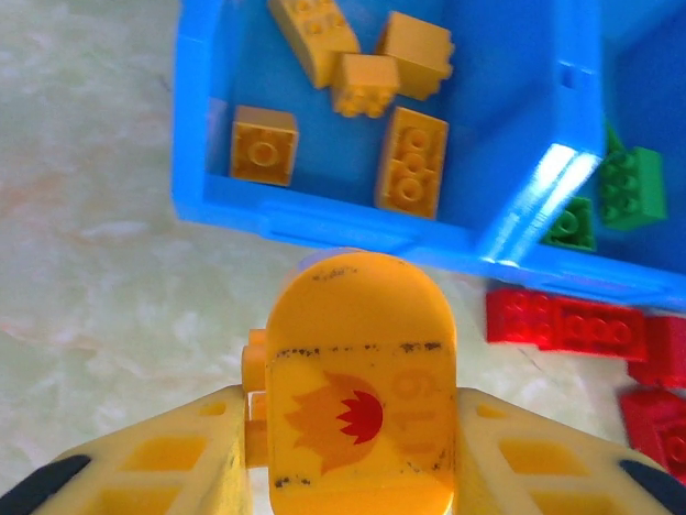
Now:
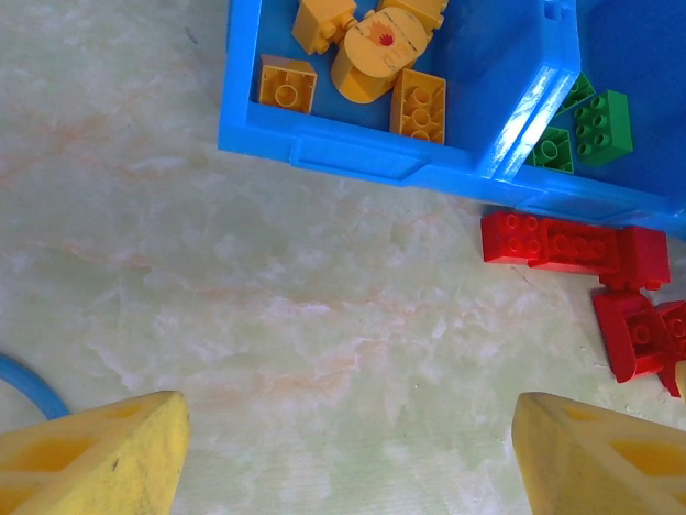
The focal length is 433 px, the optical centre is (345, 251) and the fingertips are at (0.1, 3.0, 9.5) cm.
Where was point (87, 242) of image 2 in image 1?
[26, 321]
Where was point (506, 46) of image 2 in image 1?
[516, 111]
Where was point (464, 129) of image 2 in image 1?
[466, 198]
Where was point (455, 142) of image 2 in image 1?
[456, 211]
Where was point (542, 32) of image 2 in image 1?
[557, 104]
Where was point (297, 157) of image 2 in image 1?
[268, 231]
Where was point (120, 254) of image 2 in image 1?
[62, 334]
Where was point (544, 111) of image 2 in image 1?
[558, 194]
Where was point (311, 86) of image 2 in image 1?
[291, 144]
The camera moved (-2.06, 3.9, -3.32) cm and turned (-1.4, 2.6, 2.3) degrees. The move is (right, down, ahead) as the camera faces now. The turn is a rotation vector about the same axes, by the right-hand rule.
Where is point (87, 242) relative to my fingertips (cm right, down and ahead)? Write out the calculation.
Match in image 1: (26, 321)
Lens distortion: small
Corrected for the turn = (26, 321) rotated by (1.4, -2.6, -2.3) degrees = (-1, 326)
Shift in x = -1 − 87 = -88 px
Pixels from centre = -1 − 345 = -346 px
Depth = (focal length × move right − pixels from centre × move ahead) ÷ shift = (433 × (-2.06) − (-346) × (-3.32)) ÷ (-88) = (-891.98 − 1148.72) ÷ (-88) = -2040.7 ÷ (-88) = 23.2 cm
Right of the camera ≈ -14.0 cm
Down from the camera ≈ -0.5 cm
From the fingertips = (right, down, depth) − fingertips = (-14.0, -0.5, 23.2) − (0.1, 3.0, 9.5) = (-14.1, -3.5, 13.7) cm
Would closing now pinch that exact spot? no
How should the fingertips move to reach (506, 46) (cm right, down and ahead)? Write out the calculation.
Match in image 1: (516, 111)
Lens distortion: small
Corrected for the turn = (516, 111) rotated by (1.4, -2.6, -2.3) degrees = (489, 95)
Shift in y = 95 − 46 = 49 px
Pixels from centre = 95 − 251 = -156 px
Depth = (focal length × move down − pixels from centre × move ahead) ÷ shift = (433 × 3.9 − (-156) × (-3.32)) ÷ 49 = (1688.7 − 517.92) ÷ 49 = 1170.78 ÷ 49 = 23.9 cm
Right of the camera = (x − centre x) × depth ÷ focal length = (506 − 345) × 23.9 ÷ 433 = 8.9 cm
Down from the camera = (y − centre y) × depth ÷ focal length = (46 − 251) × 23.9 ÷ 433 = -11.3 cm
From the fingertips = (right, down, depth) − fingertips = (8.9, -11.3, 23.9) − (0.1, 3.0, 9.5) = (8.8, -14.3, 14.4) cm
Would closing now pinch that exact spot? no
